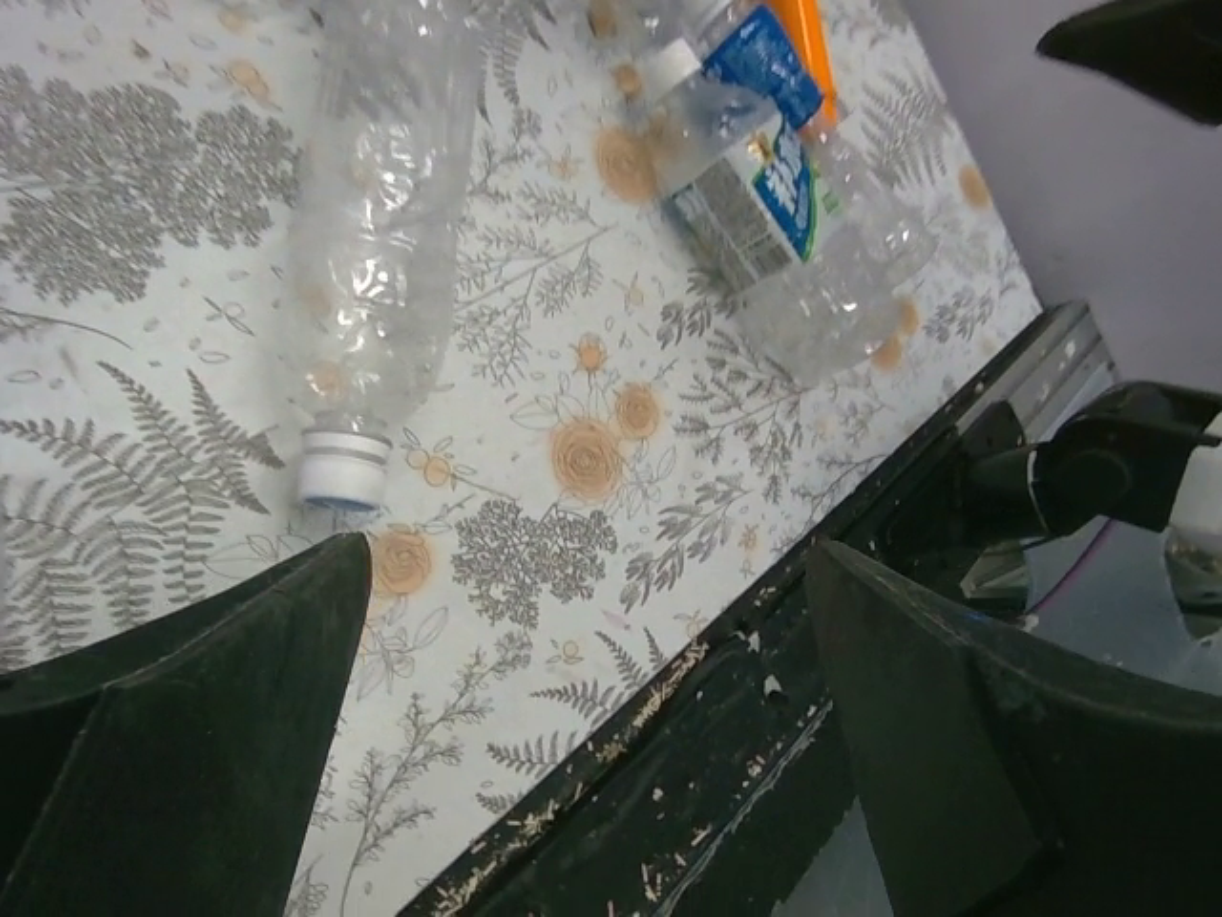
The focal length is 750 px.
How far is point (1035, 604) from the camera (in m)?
0.556
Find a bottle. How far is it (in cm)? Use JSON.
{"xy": [388, 151], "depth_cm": 29.5}
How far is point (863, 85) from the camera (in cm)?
55.9
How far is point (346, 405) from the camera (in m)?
0.280
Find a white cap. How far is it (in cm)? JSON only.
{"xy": [340, 476], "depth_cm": 26.0}
